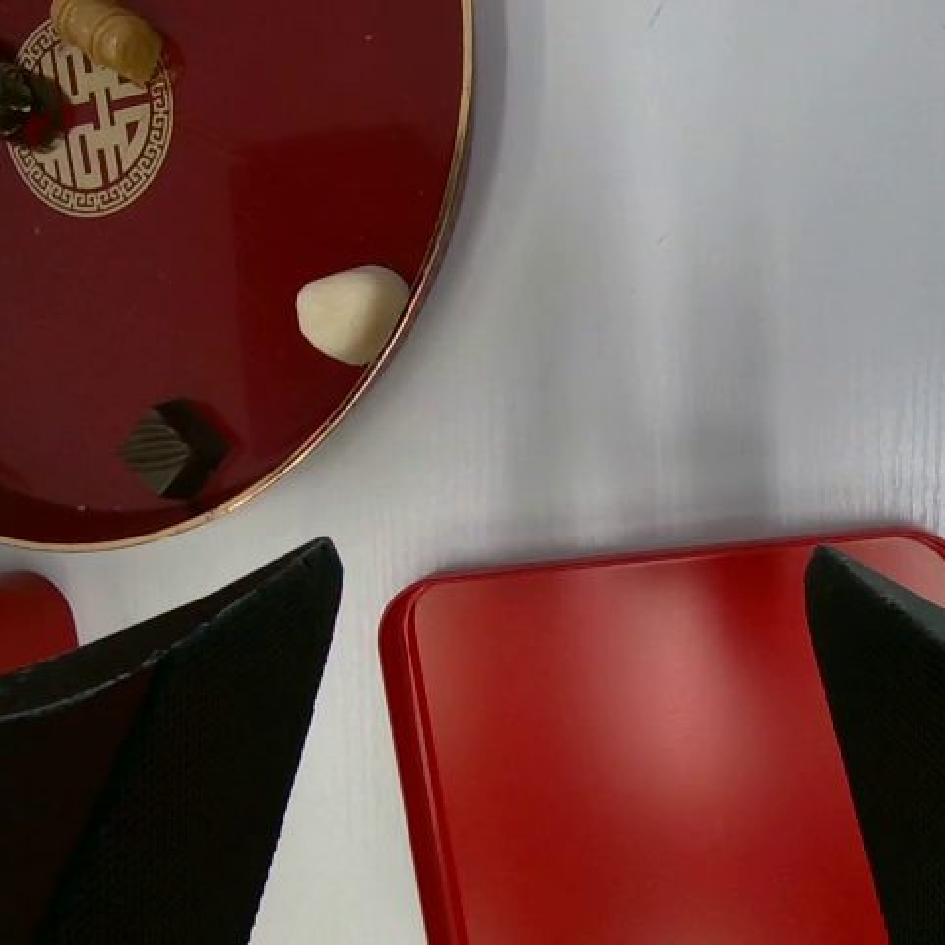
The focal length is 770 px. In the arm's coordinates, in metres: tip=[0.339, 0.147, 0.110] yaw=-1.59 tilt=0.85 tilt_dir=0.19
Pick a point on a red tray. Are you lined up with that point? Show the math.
Red tray: at (623, 768)
Spot straight below the gripper: (643, 515)
Error right in the image ~ -0.006 m
Error up in the image ~ -0.083 m
Image right, in the arm's axes = (cos(yaw), sin(yaw)) = (cos(-1.59), sin(-1.59)) = (-0.019, -1.000)
Image up, in the arm's axes = (-sin(yaw), cos(yaw)) = (1.000, -0.019)
Move = error right * image right + error up * image up = -0.006 * (-0.019, -1.000) + (-0.083) * (1.000, -0.019) = (-0.083, 0.008) m
Goal = tip + move = (0.339, 0.147) + (-0.083, 0.008) = (0.256, 0.155) m
Distance to move = sqrt((-0.083)**2 + 0.008**2) = 0.083 m
Lined up (within 0.02 m)? 0.083 >= 0.02, so no
